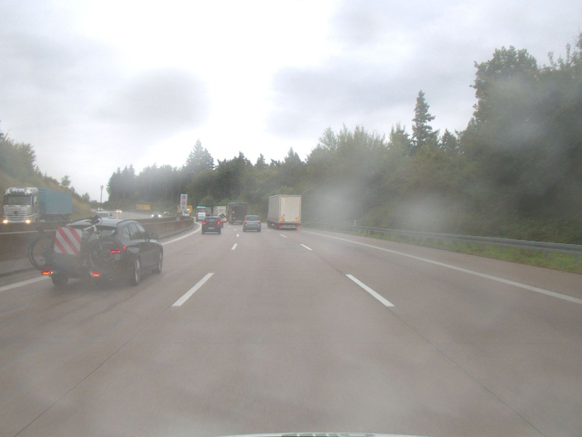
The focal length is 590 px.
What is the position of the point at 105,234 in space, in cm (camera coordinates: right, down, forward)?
(-329, 27, 1043)

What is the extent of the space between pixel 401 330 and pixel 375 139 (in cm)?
6735

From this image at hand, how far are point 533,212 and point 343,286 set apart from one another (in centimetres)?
2311

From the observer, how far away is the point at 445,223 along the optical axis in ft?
138

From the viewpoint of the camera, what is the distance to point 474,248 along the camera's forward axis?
2711cm

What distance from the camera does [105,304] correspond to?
10.3 metres

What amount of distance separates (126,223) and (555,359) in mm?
7198

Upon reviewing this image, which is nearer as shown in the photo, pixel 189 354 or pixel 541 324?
pixel 189 354

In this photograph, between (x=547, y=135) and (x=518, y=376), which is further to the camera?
(x=547, y=135)

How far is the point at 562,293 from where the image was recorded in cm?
1207

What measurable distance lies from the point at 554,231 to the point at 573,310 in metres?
19.8

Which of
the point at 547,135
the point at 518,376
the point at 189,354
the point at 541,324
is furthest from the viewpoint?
the point at 547,135

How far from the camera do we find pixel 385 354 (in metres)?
6.60

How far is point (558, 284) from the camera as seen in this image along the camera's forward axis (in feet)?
45.1

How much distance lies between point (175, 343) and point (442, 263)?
46.6 feet

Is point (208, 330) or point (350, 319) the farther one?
point (350, 319)

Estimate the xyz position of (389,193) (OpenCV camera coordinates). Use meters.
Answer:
(11.26, -2.66, 66.93)

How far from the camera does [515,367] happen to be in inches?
238

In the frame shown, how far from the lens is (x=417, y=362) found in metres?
6.18

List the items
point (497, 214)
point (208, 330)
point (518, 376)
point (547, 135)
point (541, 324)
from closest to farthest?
point (518, 376), point (208, 330), point (541, 324), point (547, 135), point (497, 214)

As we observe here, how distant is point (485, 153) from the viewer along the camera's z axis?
3411 cm

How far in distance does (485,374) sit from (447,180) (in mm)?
43861

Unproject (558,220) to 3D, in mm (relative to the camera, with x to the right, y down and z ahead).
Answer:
(13329, 99, 29142)
